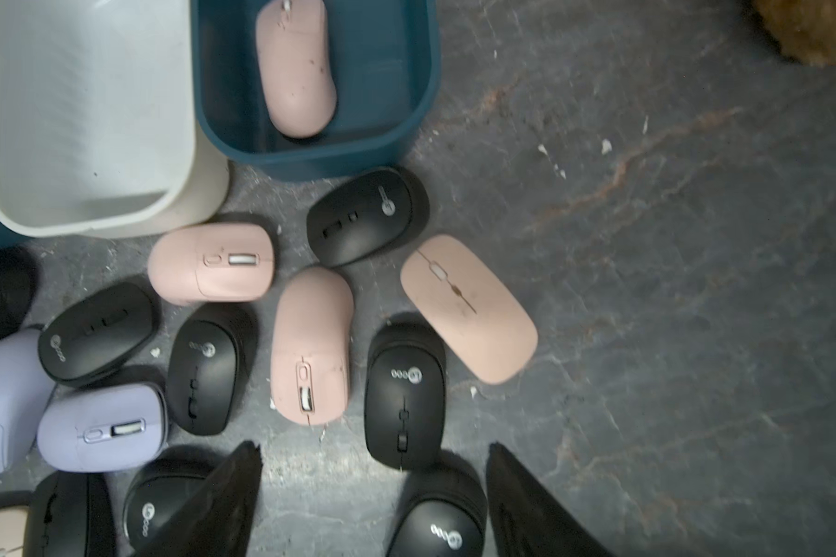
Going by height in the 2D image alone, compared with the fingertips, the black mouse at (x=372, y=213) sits higher.
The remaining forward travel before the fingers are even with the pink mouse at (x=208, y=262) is 14.9 cm.
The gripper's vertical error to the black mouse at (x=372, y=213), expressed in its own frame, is 2.6 cm up.
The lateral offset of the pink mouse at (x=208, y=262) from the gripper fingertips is 12.6 cm left.
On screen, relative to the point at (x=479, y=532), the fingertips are higher.
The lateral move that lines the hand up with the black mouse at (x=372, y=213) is 0.5 cm left.
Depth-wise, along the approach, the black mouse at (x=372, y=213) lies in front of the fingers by 16.1 cm.
